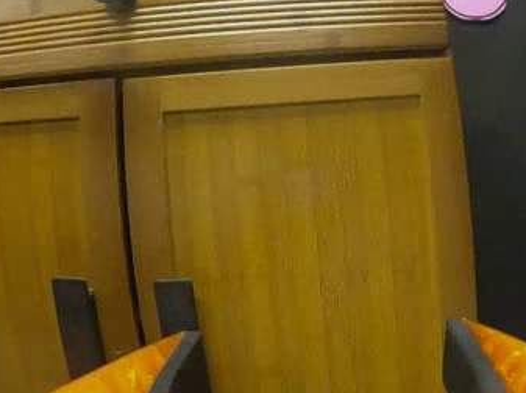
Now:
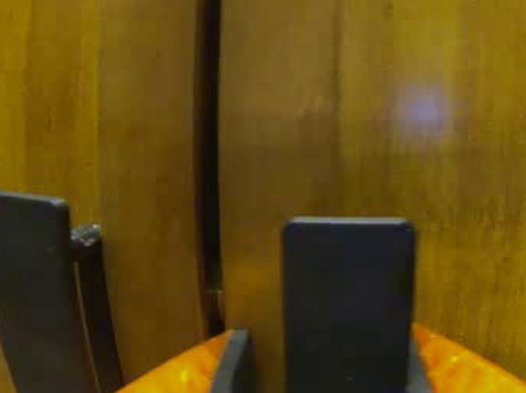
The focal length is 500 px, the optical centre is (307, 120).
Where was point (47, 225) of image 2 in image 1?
[80, 287]
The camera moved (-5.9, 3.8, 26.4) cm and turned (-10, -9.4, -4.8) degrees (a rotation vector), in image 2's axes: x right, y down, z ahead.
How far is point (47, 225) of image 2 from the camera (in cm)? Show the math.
Same point in image 1: (80, 287)
Lens distortion: too large to triangulate
Depth by eye: about 11.0 cm
